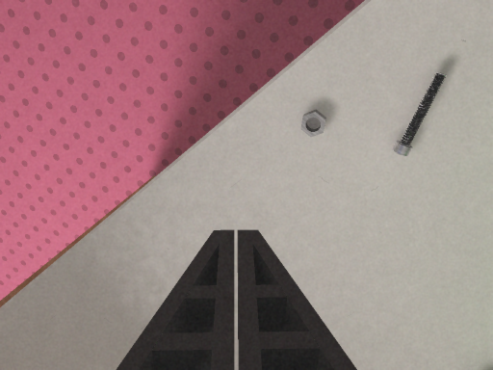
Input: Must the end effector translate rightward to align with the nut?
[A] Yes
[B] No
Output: A
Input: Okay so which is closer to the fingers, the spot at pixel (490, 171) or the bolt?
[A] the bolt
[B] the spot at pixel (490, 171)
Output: A
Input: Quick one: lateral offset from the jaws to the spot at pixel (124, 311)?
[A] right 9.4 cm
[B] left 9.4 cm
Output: B
